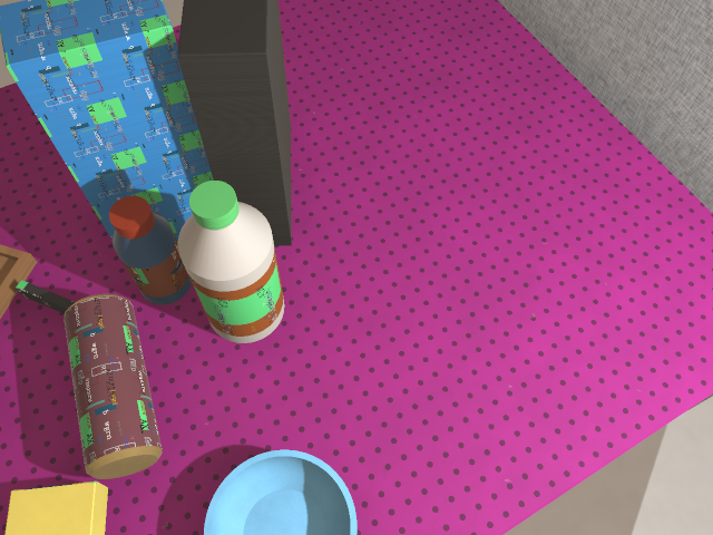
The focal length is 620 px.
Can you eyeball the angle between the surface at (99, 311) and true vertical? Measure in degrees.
75°
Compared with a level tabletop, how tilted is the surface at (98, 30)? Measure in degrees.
0°
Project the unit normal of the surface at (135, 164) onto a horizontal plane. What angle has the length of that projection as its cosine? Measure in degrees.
0°
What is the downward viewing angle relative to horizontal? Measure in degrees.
61°
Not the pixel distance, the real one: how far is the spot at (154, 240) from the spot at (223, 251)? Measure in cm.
8.5 cm
